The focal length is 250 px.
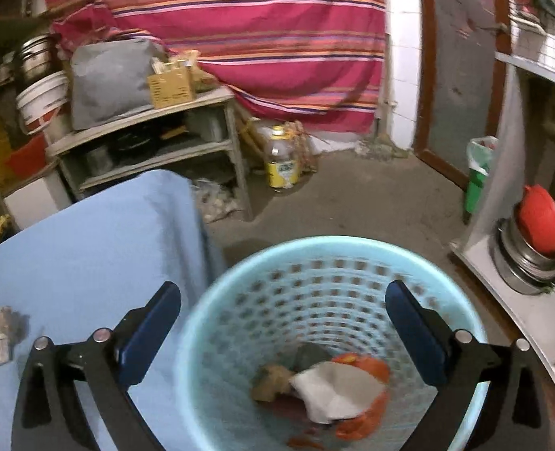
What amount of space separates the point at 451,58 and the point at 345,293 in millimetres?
1454

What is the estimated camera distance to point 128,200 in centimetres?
38.5

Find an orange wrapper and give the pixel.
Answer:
(370, 369)

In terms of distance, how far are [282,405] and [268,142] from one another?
110.9 cm

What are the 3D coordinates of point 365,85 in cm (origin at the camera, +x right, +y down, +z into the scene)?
(53.4, -83.9, 127.3)

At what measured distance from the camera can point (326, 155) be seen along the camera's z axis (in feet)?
5.095

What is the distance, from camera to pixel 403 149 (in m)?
1.533

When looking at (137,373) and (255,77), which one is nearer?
(137,373)

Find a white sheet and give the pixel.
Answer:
[333,395]

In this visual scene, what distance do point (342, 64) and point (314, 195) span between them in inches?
30.34

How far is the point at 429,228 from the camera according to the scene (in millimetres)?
973

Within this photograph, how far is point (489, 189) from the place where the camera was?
0.502 meters

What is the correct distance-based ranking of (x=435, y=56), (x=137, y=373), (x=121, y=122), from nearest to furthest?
(x=137, y=373) → (x=121, y=122) → (x=435, y=56)

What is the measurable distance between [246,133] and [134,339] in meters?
1.189

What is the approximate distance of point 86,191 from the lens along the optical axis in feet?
2.773

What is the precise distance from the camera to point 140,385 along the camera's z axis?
161 millimetres

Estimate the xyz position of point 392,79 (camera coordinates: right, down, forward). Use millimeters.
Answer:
(764, -960, 1321)

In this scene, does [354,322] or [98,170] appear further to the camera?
[98,170]

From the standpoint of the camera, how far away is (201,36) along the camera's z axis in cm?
88.5
